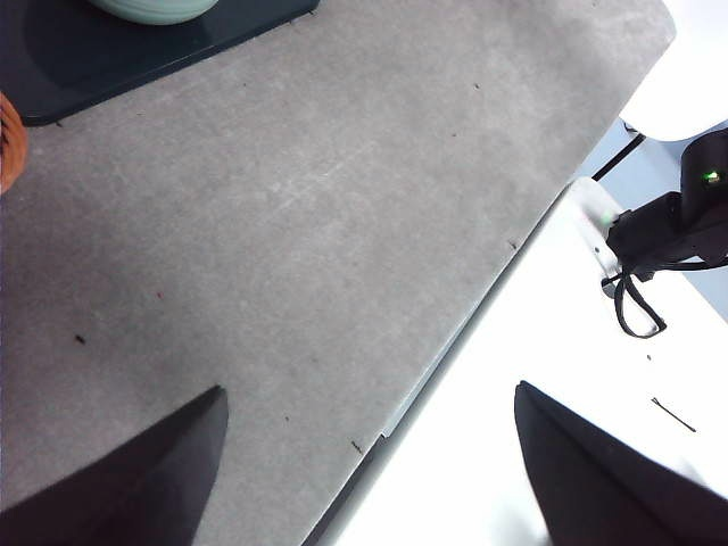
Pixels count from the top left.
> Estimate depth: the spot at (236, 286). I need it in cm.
Along the camera's viewing axis, the spot at (236, 286) is 30.2 centimetres out.
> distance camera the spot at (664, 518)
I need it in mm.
The camera sees the spot at (664, 518) at a depth of 69 millimetres.
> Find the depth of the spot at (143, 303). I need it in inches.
The distance from the camera to the spot at (143, 303) is 10.8 inches.
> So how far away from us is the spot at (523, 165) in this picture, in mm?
From the viewpoint of this photo, the spot at (523, 165) is 474 millimetres away.
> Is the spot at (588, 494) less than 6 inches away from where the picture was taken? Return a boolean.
True
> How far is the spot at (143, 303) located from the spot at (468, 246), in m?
The spot at (143, 303) and the spot at (468, 246) are 0.238 metres apart.
